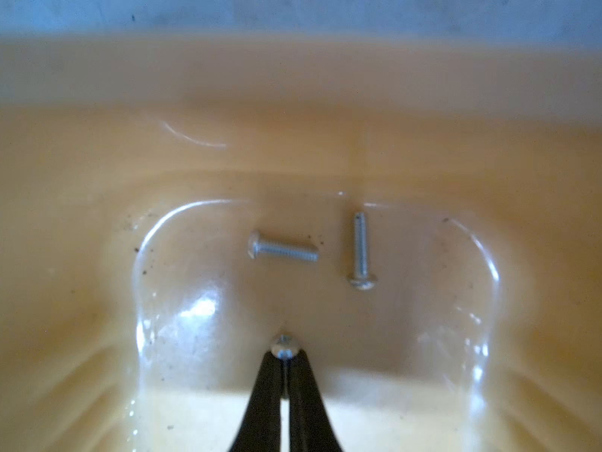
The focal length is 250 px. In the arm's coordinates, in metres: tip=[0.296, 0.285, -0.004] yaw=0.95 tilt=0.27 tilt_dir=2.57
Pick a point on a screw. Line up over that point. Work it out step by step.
Screw: pixel (259, 245)
Spot straight below the gripper: (273, 363)
Gap right in the picture ≈ -0.005 m
Gap up in the picture ≈ 0.043 m
Picture right, in the arm's axes = (cos(yaw), sin(yaw)) = (cos(0.95), sin(0.95)) = (0.582, 0.813)
Picture up, in the arm's axes = (-sin(yaw), cos(yaw)) = (-0.813, 0.582)
Move = gap right × picture right + gap up × picture up = -0.005 × (0.582, 0.813) + 0.043 × (-0.813, 0.582) = (-0.038, 0.021) m
Goal = tip + move = (0.296, 0.285) + (-0.038, 0.021) = (0.258, 0.306) m
Distance to move = √((-0.038)² + 0.021²) = 0.043 m
Lined up before the move (within 0.02 m)? 0.043 ≥ 0.02, so no
